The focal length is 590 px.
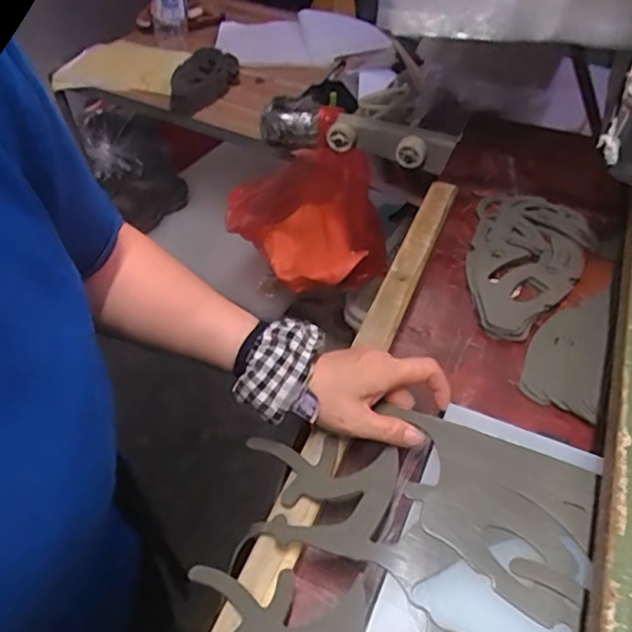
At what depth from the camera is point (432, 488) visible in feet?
1.365

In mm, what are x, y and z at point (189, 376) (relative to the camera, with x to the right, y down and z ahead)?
(-290, 140, 1354)

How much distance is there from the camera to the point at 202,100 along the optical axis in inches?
46.13

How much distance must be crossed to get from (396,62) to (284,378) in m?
1.025

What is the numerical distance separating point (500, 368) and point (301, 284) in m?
0.630

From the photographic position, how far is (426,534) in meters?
0.397

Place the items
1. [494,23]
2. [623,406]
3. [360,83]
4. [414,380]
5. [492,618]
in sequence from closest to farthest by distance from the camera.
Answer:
[492,618]
[623,406]
[414,380]
[494,23]
[360,83]

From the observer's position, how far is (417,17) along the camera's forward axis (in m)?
0.579

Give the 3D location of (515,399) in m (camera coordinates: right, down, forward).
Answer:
(0.179, 0.076, 0.530)

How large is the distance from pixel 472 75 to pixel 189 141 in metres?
0.990

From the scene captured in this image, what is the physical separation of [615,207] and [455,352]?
307 mm

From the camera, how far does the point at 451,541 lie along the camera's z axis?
393 millimetres

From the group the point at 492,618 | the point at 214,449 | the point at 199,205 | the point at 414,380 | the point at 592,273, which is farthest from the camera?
the point at 199,205

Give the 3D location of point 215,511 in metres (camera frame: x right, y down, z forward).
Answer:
(-0.218, 0.425, 1.281)

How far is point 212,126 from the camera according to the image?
3.784ft

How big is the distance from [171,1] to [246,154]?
0.409 metres

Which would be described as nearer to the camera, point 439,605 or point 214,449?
point 439,605

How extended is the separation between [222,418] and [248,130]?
2.091 ft

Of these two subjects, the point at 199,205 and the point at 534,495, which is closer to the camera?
the point at 534,495

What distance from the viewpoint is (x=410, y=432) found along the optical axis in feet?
1.471

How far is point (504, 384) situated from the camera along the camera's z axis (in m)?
0.540

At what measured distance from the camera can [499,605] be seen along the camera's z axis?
0.369m

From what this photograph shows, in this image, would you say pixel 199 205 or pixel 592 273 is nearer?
pixel 592 273
